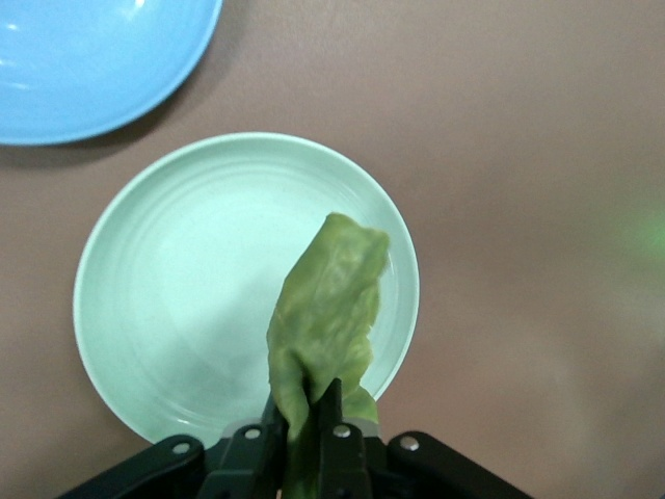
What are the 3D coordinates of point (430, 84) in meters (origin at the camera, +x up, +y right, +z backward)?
(0.114, 0.066, -0.275)

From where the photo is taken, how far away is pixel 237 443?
0.364 feet

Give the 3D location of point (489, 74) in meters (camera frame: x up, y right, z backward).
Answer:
(0.127, 0.111, -0.287)

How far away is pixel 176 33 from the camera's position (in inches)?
8.22

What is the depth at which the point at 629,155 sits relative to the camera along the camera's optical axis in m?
0.336

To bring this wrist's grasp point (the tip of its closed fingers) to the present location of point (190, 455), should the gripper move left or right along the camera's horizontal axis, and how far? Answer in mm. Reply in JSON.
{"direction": "left", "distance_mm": 28}

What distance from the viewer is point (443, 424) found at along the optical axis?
312 millimetres

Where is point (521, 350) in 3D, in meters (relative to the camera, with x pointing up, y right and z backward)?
(-0.081, 0.151, -0.325)

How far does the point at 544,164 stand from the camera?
308 millimetres

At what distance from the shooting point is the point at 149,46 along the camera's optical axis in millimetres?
209

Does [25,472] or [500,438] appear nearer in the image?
[25,472]

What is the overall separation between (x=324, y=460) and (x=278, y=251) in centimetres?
16.1

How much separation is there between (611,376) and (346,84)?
34.2 cm

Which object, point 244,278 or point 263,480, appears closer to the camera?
point 263,480

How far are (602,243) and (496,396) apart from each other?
0.156m

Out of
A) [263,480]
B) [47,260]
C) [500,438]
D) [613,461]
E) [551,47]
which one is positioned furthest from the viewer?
[613,461]

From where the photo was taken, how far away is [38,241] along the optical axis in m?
0.217

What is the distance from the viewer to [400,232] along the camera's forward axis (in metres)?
0.253

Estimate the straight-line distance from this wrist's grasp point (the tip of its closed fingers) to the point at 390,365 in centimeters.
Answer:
11.2

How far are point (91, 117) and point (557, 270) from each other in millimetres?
339

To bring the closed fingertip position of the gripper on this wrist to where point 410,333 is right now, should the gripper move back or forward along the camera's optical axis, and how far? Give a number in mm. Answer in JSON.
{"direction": "forward", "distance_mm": 99}

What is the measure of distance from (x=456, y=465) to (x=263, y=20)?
24.7cm

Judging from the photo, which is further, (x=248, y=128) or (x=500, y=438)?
(x=500, y=438)

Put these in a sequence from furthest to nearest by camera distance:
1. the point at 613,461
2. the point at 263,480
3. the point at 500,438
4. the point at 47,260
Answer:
the point at 613,461 > the point at 500,438 > the point at 47,260 > the point at 263,480

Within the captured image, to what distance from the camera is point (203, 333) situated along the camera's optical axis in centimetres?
24.2

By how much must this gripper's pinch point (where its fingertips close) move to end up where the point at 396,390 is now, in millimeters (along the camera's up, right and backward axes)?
(-43, 56, -132)

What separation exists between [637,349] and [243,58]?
409 millimetres
